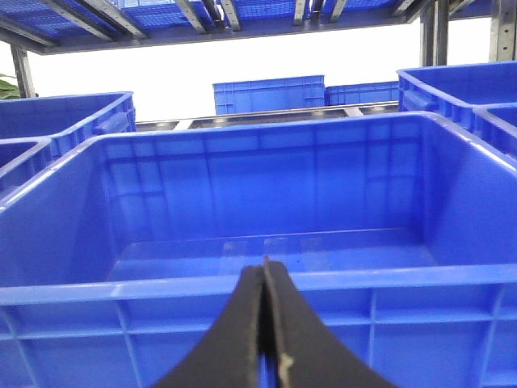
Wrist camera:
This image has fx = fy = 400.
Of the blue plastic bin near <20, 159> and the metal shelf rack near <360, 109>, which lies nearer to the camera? the blue plastic bin
